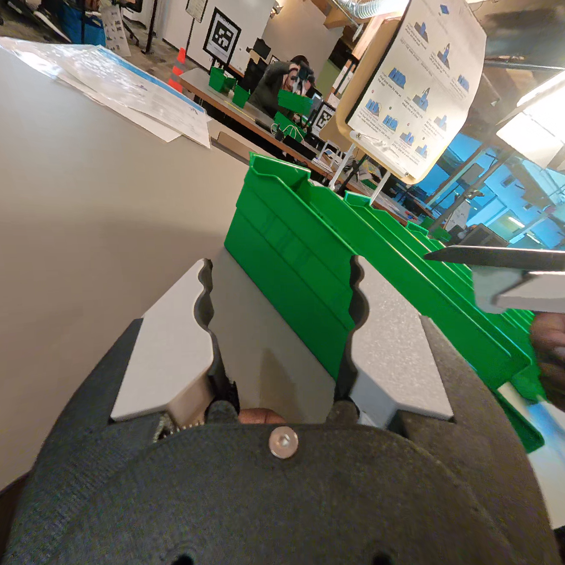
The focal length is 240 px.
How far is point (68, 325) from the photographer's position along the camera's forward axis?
0.139m

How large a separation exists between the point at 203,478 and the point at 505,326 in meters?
0.443

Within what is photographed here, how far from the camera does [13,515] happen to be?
0.278ft

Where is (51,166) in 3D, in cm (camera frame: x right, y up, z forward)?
(-20.6, 10.3, 21.1)

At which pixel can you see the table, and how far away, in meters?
[91,214], 0.200 meters

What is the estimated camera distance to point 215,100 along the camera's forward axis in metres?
1.413

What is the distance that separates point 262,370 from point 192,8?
5.673 meters

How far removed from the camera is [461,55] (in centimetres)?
59.2

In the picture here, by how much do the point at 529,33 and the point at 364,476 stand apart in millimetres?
4719

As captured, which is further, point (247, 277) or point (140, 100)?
point (140, 100)

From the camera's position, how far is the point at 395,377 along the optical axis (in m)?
0.067

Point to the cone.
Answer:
(178, 69)

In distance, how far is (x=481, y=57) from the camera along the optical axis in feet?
2.060

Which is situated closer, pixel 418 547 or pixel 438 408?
pixel 418 547

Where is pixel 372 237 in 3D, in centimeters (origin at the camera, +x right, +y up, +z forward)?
(9.6, 4.8, 25.3)

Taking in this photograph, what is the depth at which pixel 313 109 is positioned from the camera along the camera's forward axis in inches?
85.37

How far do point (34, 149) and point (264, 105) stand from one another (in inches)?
91.68

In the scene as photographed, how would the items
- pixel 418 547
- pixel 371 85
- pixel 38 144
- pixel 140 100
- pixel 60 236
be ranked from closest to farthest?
1. pixel 418 547
2. pixel 60 236
3. pixel 38 144
4. pixel 140 100
5. pixel 371 85

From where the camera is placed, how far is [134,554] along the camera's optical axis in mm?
37
